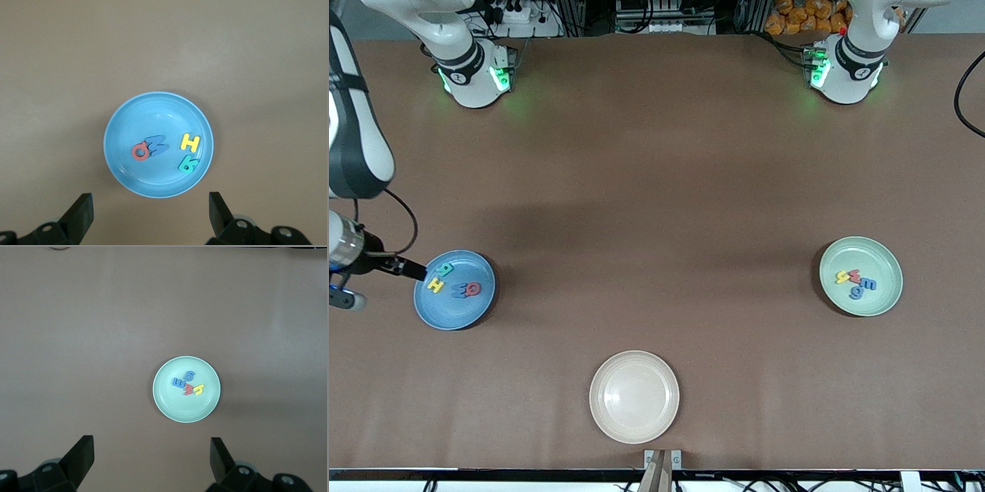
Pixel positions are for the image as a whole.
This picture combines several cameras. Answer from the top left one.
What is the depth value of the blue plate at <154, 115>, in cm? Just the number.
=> 36.6
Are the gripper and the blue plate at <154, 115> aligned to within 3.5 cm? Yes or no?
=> no
